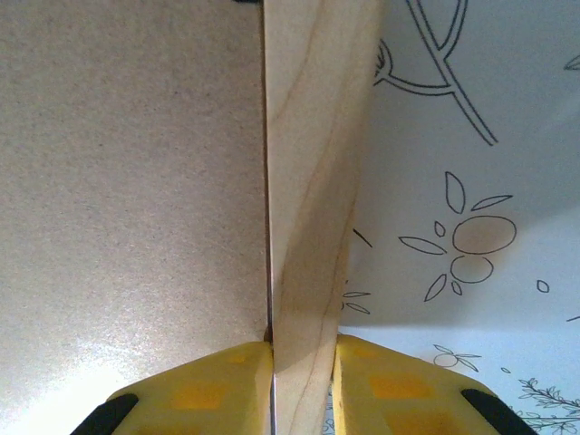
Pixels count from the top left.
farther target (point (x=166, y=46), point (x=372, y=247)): point (x=372, y=247)
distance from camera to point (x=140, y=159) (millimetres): 71
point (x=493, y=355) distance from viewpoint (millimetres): 99
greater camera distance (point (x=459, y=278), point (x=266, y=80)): point (x=459, y=278)
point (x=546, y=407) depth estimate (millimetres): 109
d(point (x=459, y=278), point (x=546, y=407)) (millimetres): 63
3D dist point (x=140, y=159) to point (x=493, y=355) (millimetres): 105
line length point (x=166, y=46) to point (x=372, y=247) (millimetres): 59
